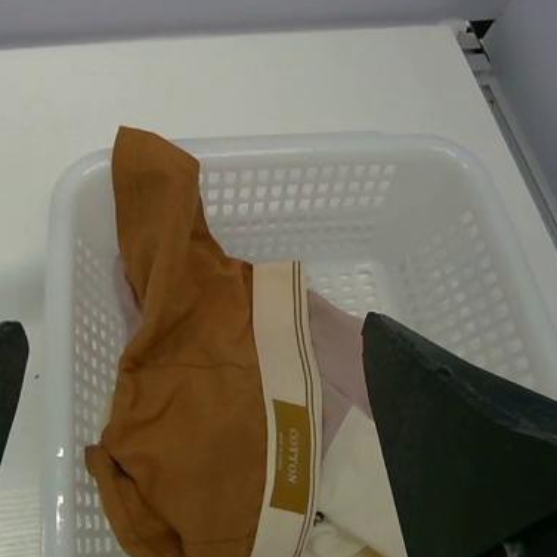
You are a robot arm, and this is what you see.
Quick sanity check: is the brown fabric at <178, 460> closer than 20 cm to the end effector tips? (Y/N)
Y
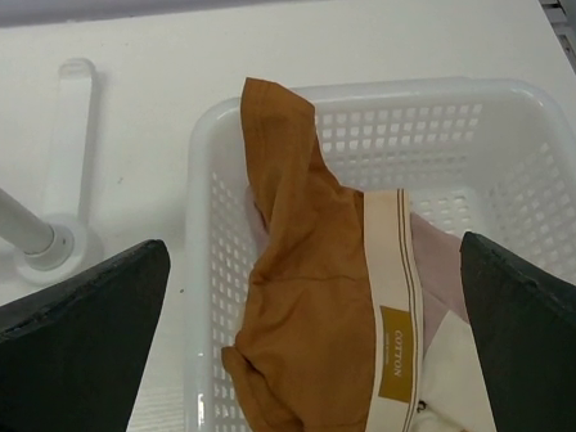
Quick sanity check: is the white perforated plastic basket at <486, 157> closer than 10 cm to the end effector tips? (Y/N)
N
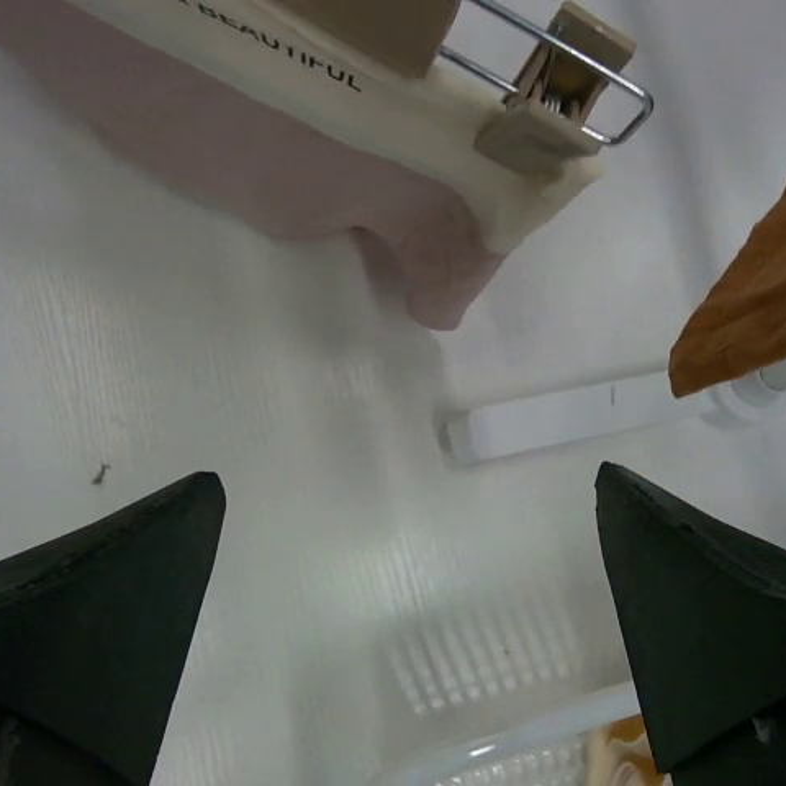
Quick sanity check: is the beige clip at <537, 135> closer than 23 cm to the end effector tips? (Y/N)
Y
